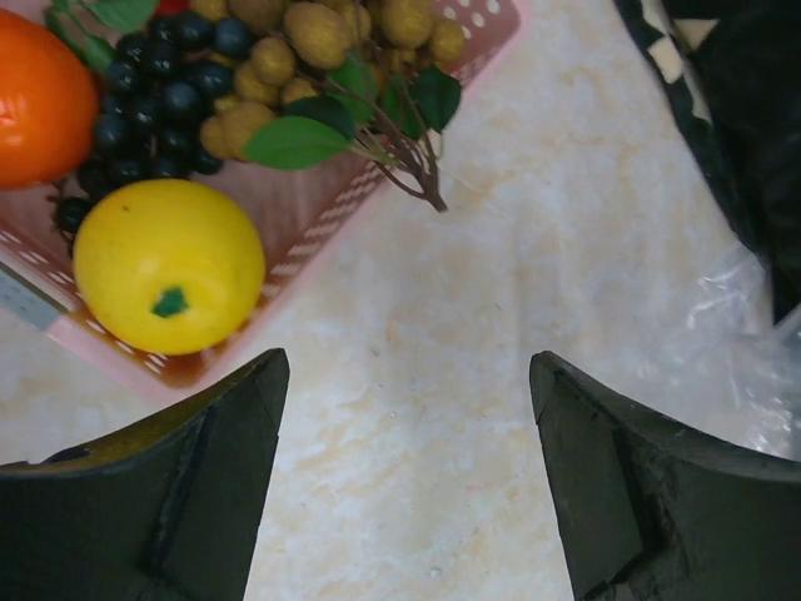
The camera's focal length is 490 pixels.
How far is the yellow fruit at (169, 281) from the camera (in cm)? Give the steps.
Physical size: about 7.5 cm
Endpoints: (169, 179), (169, 353)
Size in the image = 353 - 179 = 174 px
Distance from the camera = focal length * physical size / size in the image = 490 * 7.5 / 174 = 21.1 cm
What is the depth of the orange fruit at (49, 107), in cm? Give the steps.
Physical size: about 6.7 cm
Endpoints: (49, 31), (49, 180)
Size in the image = 180 - 31 = 149 px
Distance from the camera = focal length * physical size / size in the image = 490 * 6.7 / 149 = 22.0 cm
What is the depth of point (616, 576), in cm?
8.8
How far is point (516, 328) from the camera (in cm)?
38.7
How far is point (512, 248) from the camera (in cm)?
38.3
